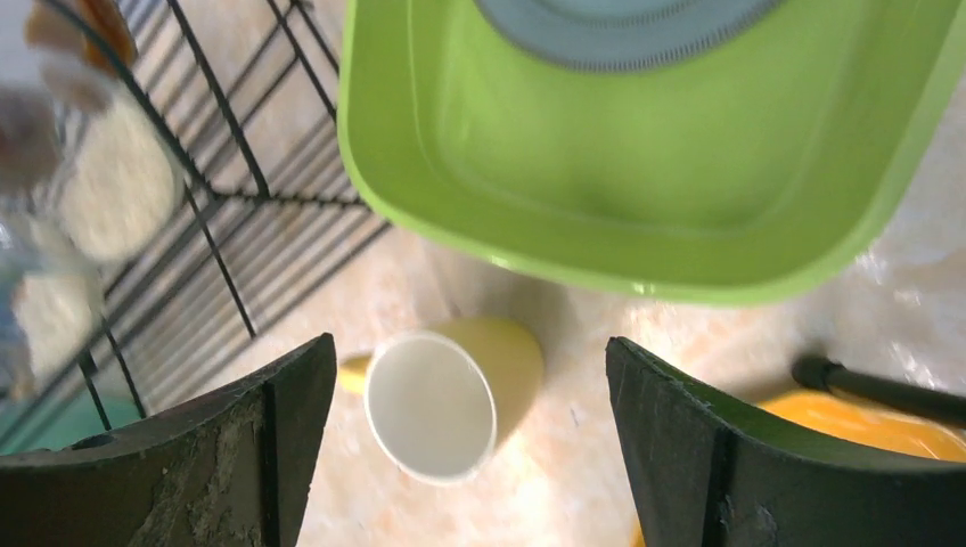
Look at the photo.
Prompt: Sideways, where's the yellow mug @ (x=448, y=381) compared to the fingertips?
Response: 18mm left

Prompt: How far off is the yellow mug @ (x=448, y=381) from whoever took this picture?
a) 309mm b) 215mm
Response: a)

